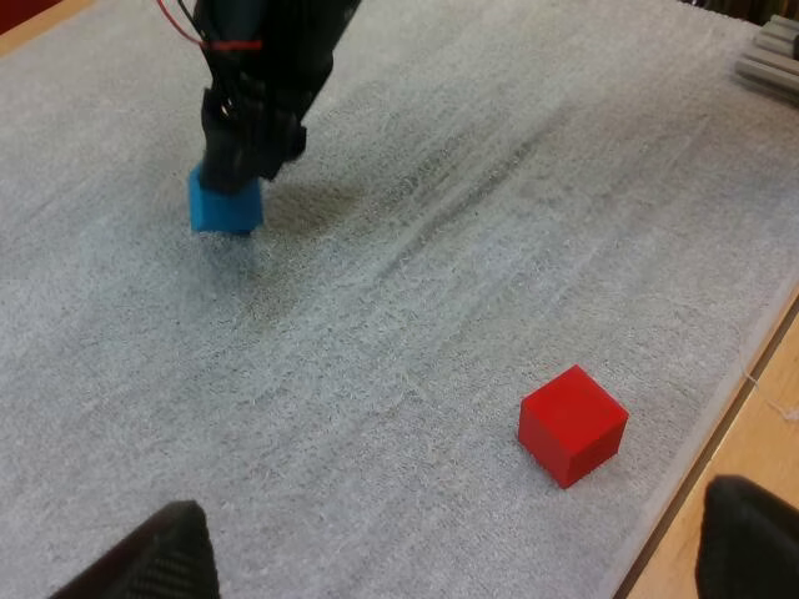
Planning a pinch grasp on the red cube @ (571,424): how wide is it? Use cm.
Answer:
roughly 5 cm
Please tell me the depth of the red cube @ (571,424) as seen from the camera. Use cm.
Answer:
Depth: 38 cm.
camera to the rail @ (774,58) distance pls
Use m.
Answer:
It's 0.60 m away.
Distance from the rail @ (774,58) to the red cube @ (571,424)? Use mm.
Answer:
approx 393 mm
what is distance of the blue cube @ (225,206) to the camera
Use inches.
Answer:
20 in from the camera.
